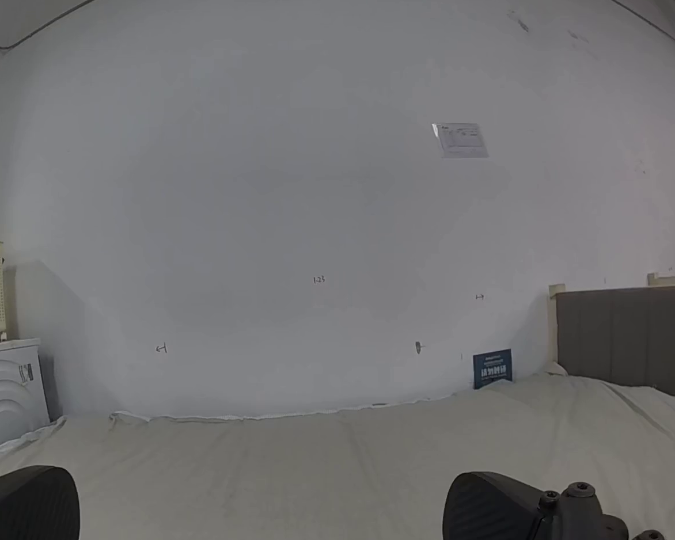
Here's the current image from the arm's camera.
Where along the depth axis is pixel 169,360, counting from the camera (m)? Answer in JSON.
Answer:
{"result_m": 1.118}
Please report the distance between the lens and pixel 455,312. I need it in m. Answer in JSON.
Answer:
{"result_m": 1.203}
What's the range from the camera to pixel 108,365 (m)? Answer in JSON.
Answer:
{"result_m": 1.099}
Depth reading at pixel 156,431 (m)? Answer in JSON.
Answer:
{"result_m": 0.833}
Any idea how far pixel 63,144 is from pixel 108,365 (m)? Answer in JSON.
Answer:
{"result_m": 1.170}
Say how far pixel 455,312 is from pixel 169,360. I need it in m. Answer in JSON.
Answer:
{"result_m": 1.119}
